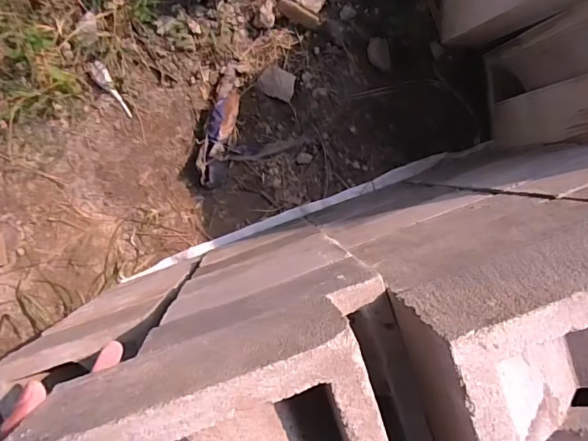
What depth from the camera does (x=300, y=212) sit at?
36.83 inches

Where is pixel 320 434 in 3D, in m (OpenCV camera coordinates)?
(0.018, 0.143, 0.308)

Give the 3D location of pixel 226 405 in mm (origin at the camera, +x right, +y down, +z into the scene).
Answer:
(-36, 100, 253)

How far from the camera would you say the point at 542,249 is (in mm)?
325

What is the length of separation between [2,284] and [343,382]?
0.915 m

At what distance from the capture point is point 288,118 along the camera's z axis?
0.916m

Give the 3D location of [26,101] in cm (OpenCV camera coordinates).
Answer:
(-48.4, -21.6, 88.1)

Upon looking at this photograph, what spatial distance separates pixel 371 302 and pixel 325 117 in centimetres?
62.1

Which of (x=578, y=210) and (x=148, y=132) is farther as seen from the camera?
(x=148, y=132)

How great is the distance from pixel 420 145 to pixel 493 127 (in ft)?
0.483

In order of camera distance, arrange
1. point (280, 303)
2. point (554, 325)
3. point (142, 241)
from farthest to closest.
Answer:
point (142, 241) → point (280, 303) → point (554, 325)

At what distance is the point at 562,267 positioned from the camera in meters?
0.284

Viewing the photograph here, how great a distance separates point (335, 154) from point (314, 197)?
0.095m

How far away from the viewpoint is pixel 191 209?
0.943 meters

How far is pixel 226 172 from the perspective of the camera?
0.921 meters

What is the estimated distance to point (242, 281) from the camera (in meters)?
0.522

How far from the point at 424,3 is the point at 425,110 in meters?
0.200

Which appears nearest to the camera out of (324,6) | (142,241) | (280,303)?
(280,303)

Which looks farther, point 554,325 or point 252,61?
point 252,61

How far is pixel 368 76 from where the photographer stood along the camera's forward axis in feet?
2.982

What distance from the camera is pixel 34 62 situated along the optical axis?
2.828ft

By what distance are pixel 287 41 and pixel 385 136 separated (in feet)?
0.865
